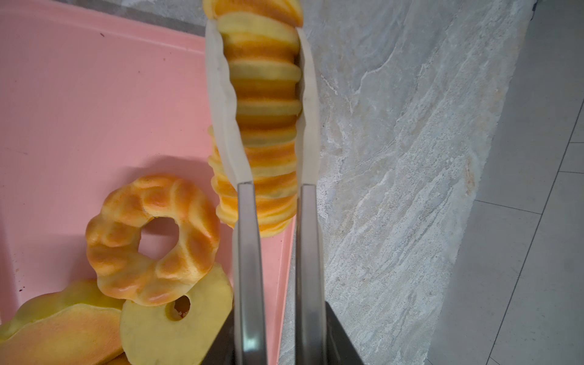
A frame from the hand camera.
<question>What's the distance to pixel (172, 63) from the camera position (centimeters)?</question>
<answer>18.4 cm.</answer>
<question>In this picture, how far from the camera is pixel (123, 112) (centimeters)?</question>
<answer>18.3 cm.</answer>
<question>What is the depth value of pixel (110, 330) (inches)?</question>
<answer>7.1 in.</answer>
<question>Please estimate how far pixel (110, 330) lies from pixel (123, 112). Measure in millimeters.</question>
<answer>180 mm.</answer>
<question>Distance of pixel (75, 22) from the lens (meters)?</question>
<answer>0.163 m.</answer>
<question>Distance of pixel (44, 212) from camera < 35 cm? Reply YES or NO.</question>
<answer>YES.</answer>
